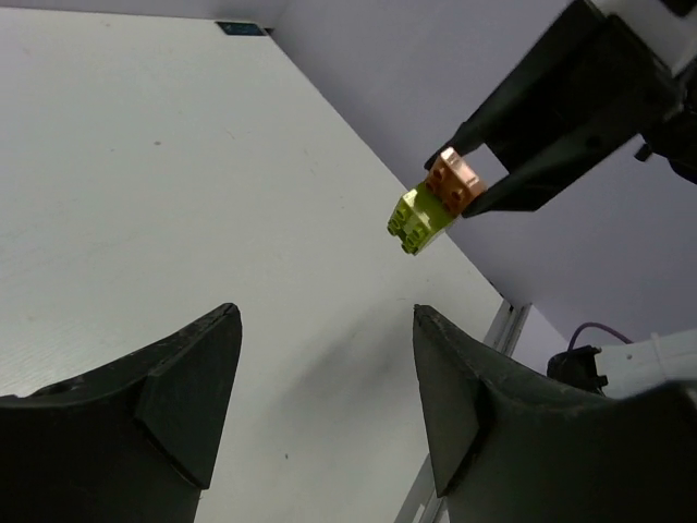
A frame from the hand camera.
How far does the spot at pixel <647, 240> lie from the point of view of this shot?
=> 0.681 m
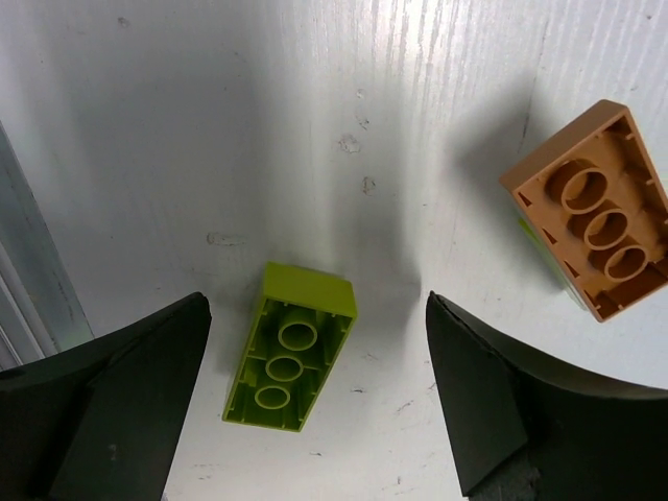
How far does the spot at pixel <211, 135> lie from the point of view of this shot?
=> 0.123 m
